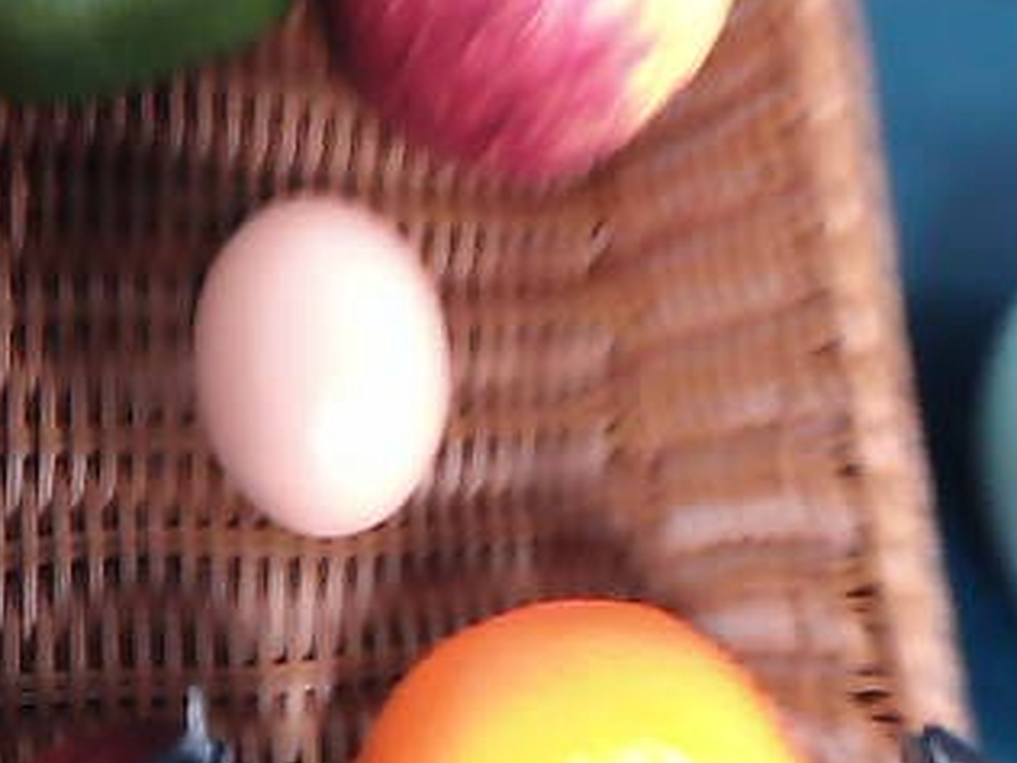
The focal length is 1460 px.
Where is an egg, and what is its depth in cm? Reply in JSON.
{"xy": [320, 317], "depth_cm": 24.1}
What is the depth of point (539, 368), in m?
0.30
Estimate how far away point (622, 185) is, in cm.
30.3
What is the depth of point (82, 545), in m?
0.25
